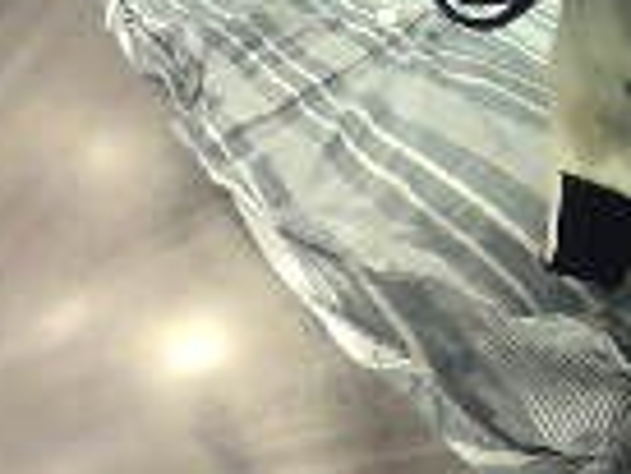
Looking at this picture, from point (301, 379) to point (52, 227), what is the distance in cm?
24.1

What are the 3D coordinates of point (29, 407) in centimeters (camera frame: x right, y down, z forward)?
(-30.9, 16.3, 25.7)

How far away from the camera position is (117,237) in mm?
239

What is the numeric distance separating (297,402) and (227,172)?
155 millimetres

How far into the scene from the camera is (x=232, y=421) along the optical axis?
225mm

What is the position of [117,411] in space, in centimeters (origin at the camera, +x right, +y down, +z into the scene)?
(-17.1, 14.5, 24.0)

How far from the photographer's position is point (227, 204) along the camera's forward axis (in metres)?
0.227

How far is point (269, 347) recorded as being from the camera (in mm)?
222

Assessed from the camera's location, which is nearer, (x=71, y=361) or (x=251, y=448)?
(x=251, y=448)

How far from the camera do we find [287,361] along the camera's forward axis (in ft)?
0.722

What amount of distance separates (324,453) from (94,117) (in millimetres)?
307

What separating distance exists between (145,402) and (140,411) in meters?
0.012

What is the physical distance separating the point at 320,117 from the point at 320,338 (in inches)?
5.05

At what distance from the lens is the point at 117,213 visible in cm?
23.9

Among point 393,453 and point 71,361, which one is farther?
point 71,361

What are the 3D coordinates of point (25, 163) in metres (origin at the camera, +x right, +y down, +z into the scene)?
(-0.241, -0.092, 0.253)

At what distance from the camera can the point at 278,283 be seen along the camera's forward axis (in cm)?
22.2

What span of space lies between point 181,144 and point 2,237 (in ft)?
0.698

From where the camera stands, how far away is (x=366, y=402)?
0.212 meters

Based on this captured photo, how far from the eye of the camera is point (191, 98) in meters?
0.215
